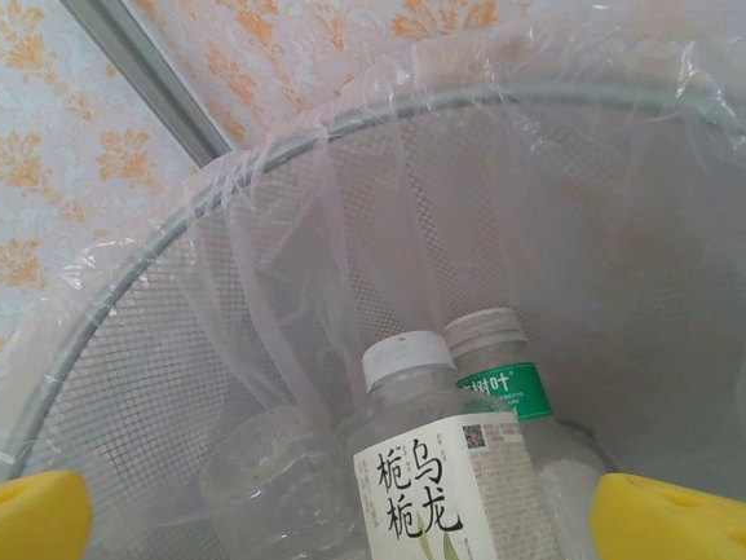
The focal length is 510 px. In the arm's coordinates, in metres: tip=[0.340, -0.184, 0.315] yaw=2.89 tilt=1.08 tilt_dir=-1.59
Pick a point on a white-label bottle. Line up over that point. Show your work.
White-label bottle: at (450, 511)
Where the gripper would land: (457, 558)
Gap right in the picture ≈ 0.000 m
Gap up in the picture ≈ 0.015 m
Picture right, in the arm's axes = (cos(yaw), sin(yaw)) = (cos(2.89), sin(2.89)) = (-0.969, 0.249)
Picture up, in the arm's axes = (-sin(yaw), cos(yaw)) = (-0.249, -0.969)
Move = gap right * picture right + gap up * picture up = 0.000 * (-0.969, 0.249) + 0.015 * (-0.249, -0.969) = (-0.004, -0.015) m
Target = tip + move = (0.340, -0.184) + (-0.004, -0.015) = (0.336, -0.199) m
Length of the move = sqrt((-0.004)^2 + (-0.015)^2) = 0.016 m
Lined up to begin with (within 0.02 m)? 0.016 < 0.02, so yes
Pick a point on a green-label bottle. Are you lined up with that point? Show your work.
Green-label bottle: at (504, 386)
Where the gripper would land: (457, 558)
Gap right in the picture ≈ 0.024 m
Gap up in the picture ≈ 0.076 m
Picture right, in the arm's axes = (cos(yaw), sin(yaw)) = (cos(2.89), sin(2.89)) = (-0.969, 0.249)
Picture up, in the arm's axes = (-sin(yaw), cos(yaw)) = (-0.249, -0.969)
Move = gap right * picture right + gap up * picture up = 0.024 * (-0.969, 0.249) + 0.076 * (-0.249, -0.969) = (-0.042, -0.068) m
Target = tip + move = (0.340, -0.184) + (-0.042, -0.068) = (0.298, -0.252) m
Length of the move = sqrt((-0.042)^2 + (-0.068)^2) = 0.080 m
Lined up (within 0.02 m)? 0.080 >= 0.02, so no
